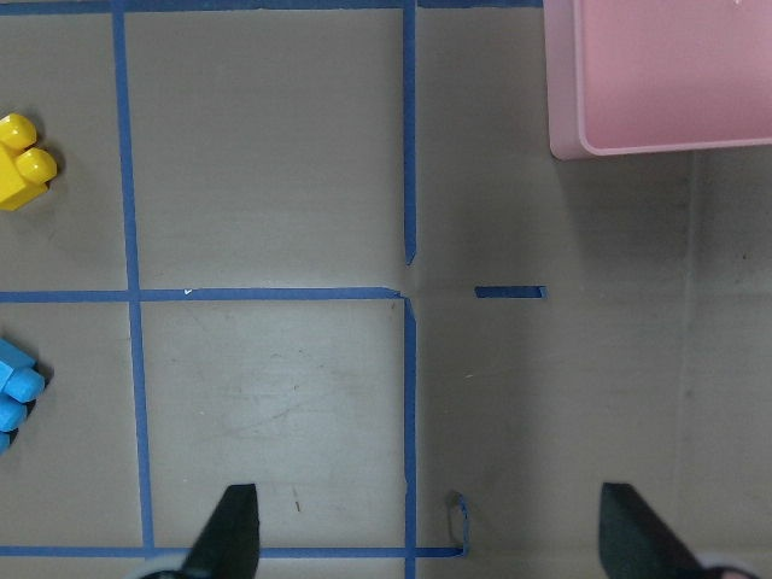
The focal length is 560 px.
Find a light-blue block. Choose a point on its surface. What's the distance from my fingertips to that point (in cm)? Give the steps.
Where the fingertips would meet: pixel (432, 492), depth ≈ 16.0 cm
Light-blue block: pixel (22, 382), depth ≈ 47.1 cm
Forward = object depth - fingertip depth = 47.1 - 16.0 = 31.1 cm
Right of the fingertips ≈ -32.2 cm
Down from the fingertips ≈ 2.0 cm
Distance = √(forward² + right² + down²) = √(31.1² + (-32.2)² + 2.0²) = 44.8 cm
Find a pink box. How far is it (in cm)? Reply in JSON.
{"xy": [649, 75], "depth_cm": 45.9}
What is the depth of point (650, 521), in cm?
12.2
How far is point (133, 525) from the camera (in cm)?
51.3
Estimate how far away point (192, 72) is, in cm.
46.7
